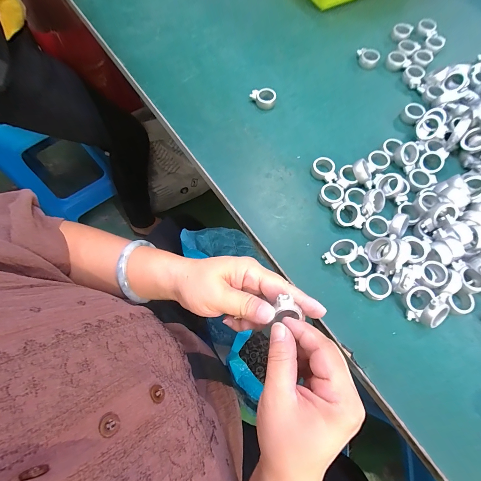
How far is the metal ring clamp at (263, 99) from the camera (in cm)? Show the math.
Opposite edges: (249, 97), (276, 97)
Real size: about 3.6 cm
Size in pixels = 276 - 249 = 27 px
Focal length: about 250 px
Distance = focal length * real size / size in pixels = 250 * 3.6 / 27 = 33.3 cm
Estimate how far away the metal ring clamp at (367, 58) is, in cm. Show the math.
Opposite edges: (357, 58), (380, 58)
Real size: about 3.3 cm
Size in pixels = 380 - 357 = 23 px
Distance = focal length * real size / size in pixels = 250 * 3.3 / 23 = 35.9 cm
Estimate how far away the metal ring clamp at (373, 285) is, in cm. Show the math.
Opposite edges: (354, 286), (392, 286)
Real size: about 3.8 cm
Size in pixels = 392 - 354 = 38 px
Distance = focal length * real size / size in pixels = 250 * 3.8 / 38 = 25.0 cm
